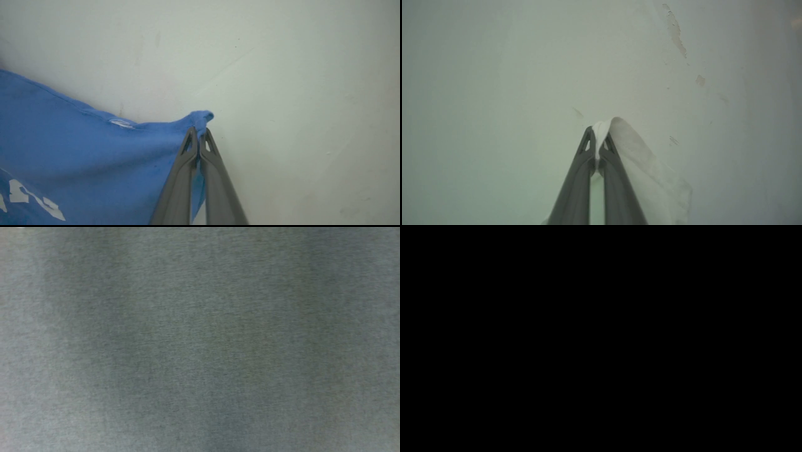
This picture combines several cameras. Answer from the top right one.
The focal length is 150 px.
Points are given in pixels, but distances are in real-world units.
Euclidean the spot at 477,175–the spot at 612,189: 16 centimetres
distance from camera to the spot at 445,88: 16 centimetres
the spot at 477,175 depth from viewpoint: 15 centimetres
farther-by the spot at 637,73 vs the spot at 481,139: 5 centimetres
